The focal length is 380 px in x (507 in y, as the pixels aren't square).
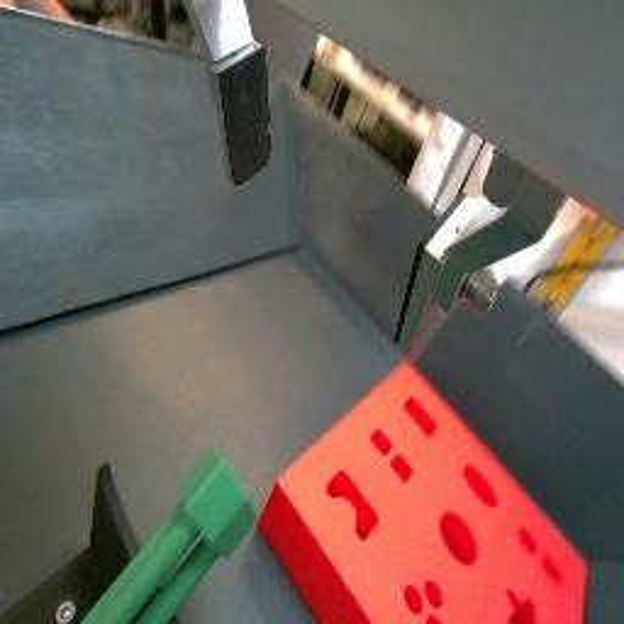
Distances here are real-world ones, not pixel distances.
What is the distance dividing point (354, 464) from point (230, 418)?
12.3 cm

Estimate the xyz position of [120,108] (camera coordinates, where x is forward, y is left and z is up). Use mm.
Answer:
(406, 198, 164)

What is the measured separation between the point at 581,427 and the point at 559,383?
4.4cm

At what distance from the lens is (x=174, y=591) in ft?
0.64

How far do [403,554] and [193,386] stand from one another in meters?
0.22

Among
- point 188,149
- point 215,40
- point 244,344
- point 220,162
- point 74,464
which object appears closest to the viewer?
point 215,40

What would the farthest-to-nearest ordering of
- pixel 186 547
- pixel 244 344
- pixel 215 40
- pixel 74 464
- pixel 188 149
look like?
pixel 188 149 > pixel 244 344 > pixel 74 464 > pixel 186 547 > pixel 215 40

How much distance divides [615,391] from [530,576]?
215mm

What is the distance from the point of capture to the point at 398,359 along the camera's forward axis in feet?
1.78

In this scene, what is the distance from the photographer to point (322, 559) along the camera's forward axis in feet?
0.89

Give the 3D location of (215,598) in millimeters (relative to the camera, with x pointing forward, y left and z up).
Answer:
(268, 63, -153)

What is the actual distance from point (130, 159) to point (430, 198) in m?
0.40

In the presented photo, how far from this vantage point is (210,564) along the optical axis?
199 mm

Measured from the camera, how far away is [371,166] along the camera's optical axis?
0.56 m

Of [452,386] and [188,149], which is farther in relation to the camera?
[452,386]

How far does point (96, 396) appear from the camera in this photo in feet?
1.06

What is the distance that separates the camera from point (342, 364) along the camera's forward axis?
48.6 centimetres

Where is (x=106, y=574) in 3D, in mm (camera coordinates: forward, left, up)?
(237, 125, -124)

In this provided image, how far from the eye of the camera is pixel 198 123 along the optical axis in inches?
18.97

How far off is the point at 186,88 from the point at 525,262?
479 mm

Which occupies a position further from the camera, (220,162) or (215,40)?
(220,162)

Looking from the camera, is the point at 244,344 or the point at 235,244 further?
the point at 235,244

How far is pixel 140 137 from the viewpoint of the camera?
1.380 feet
